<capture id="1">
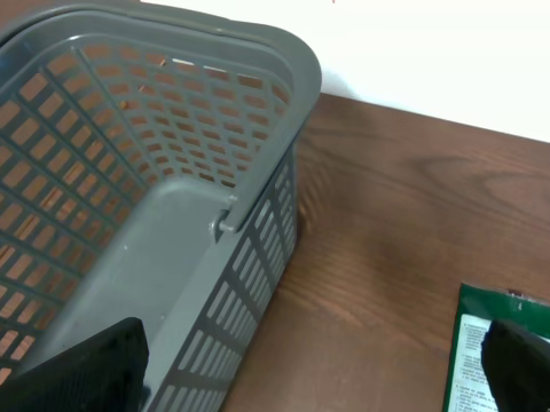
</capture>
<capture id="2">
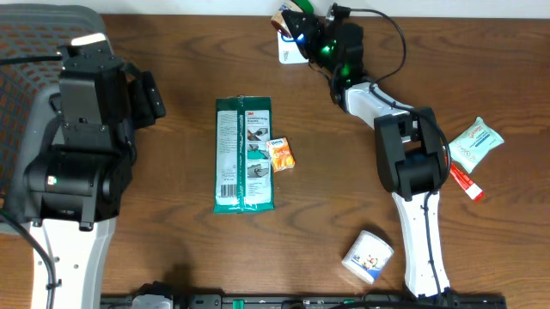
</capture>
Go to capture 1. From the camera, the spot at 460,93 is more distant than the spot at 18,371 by seven centimetres.
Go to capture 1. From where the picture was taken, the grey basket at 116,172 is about fifty centimetres away.
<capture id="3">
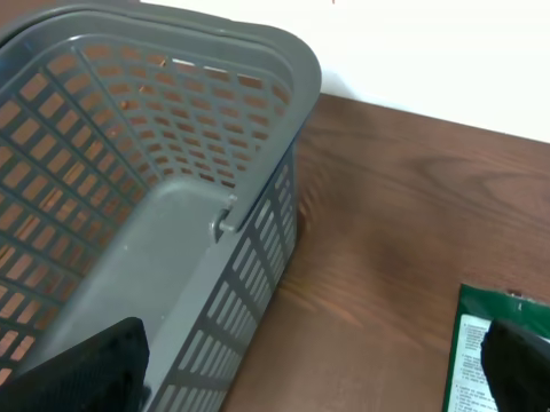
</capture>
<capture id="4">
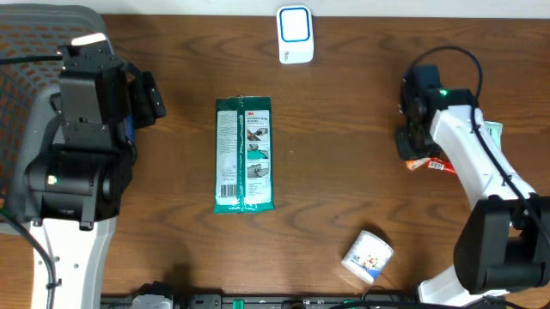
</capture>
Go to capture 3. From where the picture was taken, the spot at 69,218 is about forty-four centimetres away.
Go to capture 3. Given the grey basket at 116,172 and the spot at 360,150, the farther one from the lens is the spot at 360,150.
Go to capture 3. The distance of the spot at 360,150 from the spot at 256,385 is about thirty-six centimetres.
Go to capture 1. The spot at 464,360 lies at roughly thirty-nine centimetres from the camera.
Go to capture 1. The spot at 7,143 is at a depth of thirty-eight centimetres.
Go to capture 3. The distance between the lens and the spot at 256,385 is forty-three centimetres.
